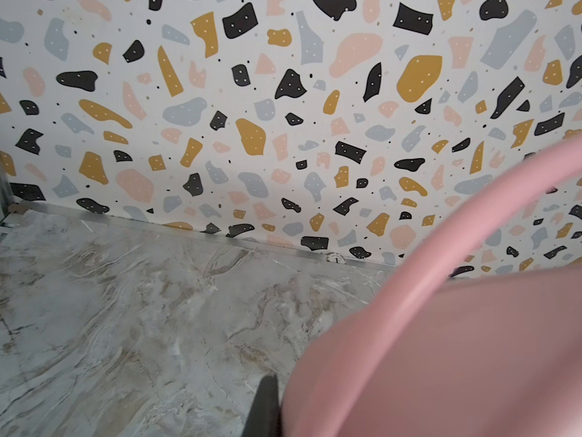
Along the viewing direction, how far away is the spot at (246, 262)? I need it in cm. 54.5
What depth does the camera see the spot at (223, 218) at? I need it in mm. 577
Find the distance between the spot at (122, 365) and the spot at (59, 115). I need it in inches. 12.8
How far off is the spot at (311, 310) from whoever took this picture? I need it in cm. 51.1
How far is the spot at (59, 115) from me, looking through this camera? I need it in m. 0.440
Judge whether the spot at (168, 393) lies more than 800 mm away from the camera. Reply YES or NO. NO
